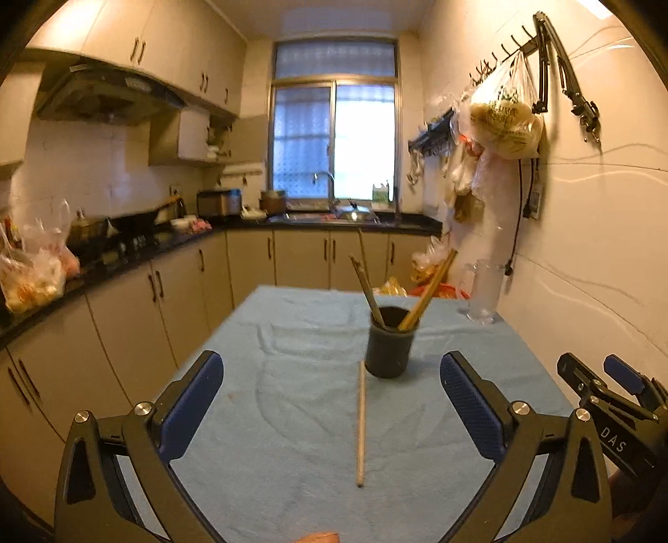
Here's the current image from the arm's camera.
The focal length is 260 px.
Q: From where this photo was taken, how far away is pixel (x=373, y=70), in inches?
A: ~68.7 inches.
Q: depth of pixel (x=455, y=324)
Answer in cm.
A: ~57.0 centimetres.
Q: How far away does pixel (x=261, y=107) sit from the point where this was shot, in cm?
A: ~181.9 centimetres.
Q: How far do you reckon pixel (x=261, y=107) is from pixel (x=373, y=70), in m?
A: ~1.074 metres.
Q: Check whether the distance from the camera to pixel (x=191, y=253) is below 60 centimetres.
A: No.
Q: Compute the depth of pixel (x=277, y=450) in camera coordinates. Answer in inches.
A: ~10.2 inches.
